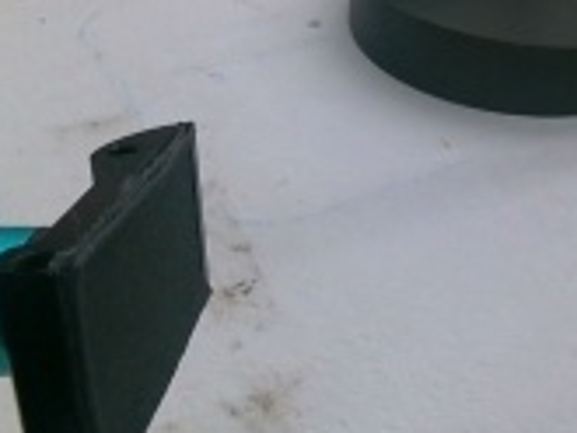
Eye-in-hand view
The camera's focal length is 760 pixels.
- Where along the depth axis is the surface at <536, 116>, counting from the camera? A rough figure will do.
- 0.28 m
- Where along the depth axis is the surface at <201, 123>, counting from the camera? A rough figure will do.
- 0.28 m
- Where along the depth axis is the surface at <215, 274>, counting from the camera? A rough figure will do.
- 0.22 m
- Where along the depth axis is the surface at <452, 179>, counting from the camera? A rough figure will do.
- 0.25 m
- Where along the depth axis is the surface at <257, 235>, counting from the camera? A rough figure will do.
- 0.24 m
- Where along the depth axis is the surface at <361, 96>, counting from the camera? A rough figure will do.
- 0.29 m
